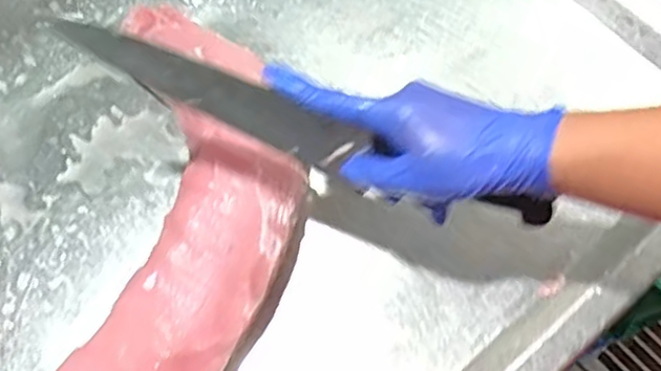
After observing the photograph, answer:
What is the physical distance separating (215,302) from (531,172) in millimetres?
249

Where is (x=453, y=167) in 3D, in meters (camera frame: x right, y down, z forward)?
(0.076, -0.011, 0.425)

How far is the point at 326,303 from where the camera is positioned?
589mm

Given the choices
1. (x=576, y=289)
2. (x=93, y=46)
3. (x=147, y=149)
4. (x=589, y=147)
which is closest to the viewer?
(x=589, y=147)

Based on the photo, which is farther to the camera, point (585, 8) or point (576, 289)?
point (585, 8)

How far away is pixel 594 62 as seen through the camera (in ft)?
2.133

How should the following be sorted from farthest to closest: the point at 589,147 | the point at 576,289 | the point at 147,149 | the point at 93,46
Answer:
the point at 147,149 > the point at 576,289 > the point at 93,46 > the point at 589,147

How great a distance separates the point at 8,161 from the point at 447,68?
0.417m

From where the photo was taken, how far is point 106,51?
1.478 feet

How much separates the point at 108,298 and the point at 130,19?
247mm

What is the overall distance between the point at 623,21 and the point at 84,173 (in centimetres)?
51.8

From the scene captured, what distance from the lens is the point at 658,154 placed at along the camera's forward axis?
0.388 metres

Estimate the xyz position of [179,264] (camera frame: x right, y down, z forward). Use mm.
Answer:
(-114, 60, 522)

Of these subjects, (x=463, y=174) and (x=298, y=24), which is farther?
(x=298, y=24)

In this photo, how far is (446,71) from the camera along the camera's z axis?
65.7 cm

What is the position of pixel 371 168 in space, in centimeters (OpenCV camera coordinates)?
(2.7, -1.1, 45.2)

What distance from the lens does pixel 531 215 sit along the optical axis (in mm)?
487

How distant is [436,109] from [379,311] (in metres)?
0.211

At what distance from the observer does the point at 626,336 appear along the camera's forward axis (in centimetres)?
94.8

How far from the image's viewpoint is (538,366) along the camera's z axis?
1.685 feet

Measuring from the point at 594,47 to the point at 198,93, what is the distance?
0.395 metres

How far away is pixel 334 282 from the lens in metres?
0.592

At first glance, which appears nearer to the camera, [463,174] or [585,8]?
[463,174]
